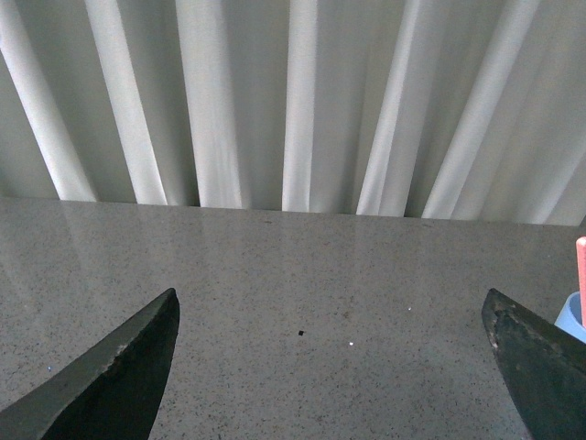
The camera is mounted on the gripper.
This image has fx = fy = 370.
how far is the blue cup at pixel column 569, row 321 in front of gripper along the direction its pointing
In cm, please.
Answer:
15 centimeters from the fingertips.
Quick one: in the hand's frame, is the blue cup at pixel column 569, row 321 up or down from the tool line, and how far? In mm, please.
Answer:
You'd move 159 millimeters down.
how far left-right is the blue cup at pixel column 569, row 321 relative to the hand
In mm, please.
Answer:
230 millimeters right, more or less.
